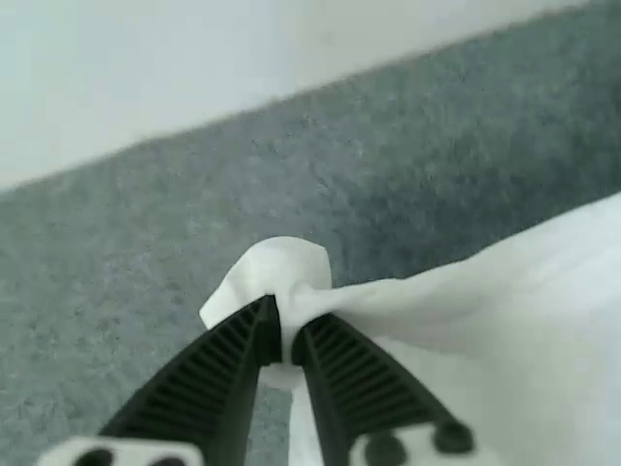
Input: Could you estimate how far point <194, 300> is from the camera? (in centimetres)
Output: 29.0
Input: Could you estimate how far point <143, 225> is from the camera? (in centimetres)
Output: 32.1
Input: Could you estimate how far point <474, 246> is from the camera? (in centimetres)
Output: 26.9
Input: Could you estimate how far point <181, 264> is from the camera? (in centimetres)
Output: 30.2
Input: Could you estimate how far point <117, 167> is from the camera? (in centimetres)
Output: 34.8
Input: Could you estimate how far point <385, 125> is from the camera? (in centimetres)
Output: 31.5
